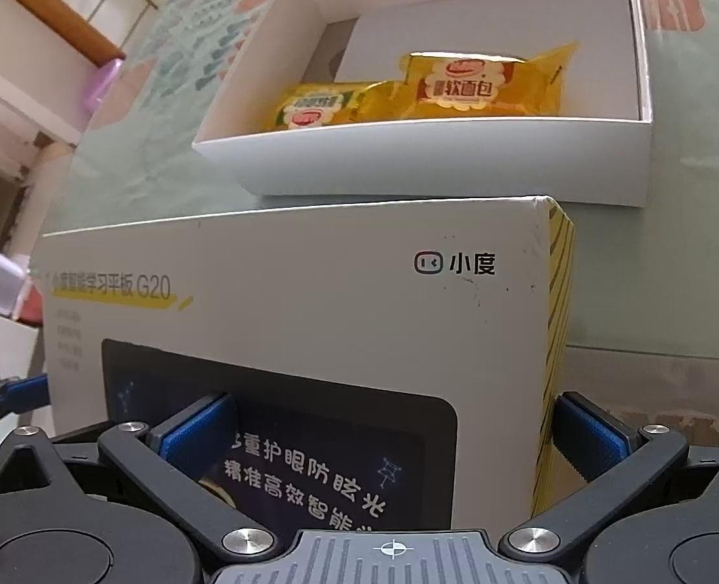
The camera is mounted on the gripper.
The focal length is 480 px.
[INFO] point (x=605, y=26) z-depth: 23.6 centimeters.
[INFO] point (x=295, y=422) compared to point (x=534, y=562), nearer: Point (x=534, y=562).
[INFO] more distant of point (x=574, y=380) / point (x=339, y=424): Point (x=574, y=380).
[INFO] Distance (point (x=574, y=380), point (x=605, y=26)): 21.4 centimeters.
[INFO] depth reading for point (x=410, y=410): 10.8 centimeters.
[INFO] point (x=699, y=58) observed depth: 21.1 centimeters.
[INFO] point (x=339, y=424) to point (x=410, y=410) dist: 2.0 centimeters.
